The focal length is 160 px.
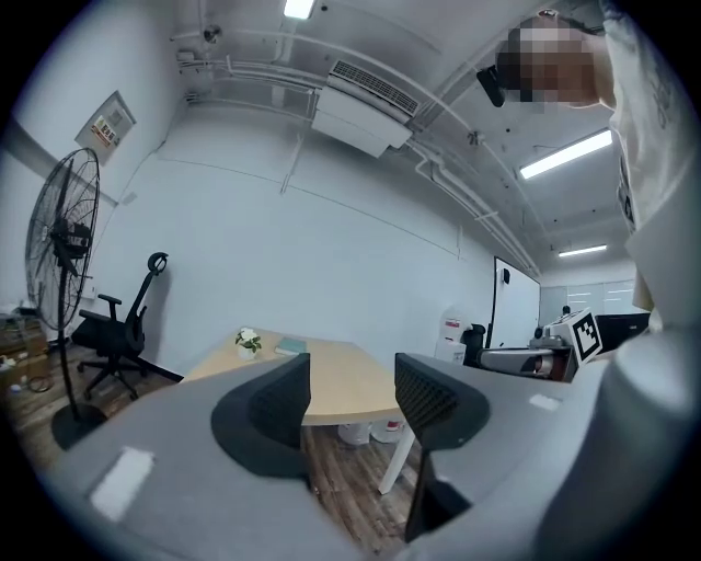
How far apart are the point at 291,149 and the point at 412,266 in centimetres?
192.3

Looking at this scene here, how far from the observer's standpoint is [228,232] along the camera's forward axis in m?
1.221

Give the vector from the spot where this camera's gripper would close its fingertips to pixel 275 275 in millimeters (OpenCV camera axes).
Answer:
(-675, -73, 1246)

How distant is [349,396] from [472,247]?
120.30 inches

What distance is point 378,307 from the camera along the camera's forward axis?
5.600ft

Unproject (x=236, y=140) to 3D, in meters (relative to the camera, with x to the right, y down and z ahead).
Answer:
(-1.247, -1.472, 1.245)

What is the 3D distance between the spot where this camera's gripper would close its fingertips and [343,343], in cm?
142.9

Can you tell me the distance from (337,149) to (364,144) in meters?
0.362

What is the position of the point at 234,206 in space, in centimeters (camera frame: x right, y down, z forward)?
(-106.6, -64.8, 125.0)

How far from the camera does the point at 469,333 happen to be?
217.4 centimetres

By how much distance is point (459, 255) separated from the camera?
233.5cm

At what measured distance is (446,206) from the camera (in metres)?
2.334

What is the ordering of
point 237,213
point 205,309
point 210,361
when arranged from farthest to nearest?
1. point 237,213
2. point 205,309
3. point 210,361

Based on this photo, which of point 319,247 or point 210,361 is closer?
point 210,361

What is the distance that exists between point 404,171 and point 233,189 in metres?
2.132

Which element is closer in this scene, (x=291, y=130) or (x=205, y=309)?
(x=205, y=309)

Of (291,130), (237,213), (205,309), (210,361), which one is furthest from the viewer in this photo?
(291,130)

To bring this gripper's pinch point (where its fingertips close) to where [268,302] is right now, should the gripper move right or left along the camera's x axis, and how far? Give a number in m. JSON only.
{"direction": "left", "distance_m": 0.721}

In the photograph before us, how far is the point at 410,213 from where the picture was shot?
2.003 meters

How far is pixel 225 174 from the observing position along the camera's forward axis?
1214 millimetres

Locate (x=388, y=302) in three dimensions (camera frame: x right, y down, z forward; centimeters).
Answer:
(38.6, 27.2, 175.6)

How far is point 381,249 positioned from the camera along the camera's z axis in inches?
70.22

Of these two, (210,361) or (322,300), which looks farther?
(322,300)

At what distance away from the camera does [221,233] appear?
119.7 cm

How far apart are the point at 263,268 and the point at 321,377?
1.035 meters

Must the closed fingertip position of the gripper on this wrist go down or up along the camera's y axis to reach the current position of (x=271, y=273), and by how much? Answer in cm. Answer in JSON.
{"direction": "up", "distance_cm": 9.2}

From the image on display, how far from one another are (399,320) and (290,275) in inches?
48.91
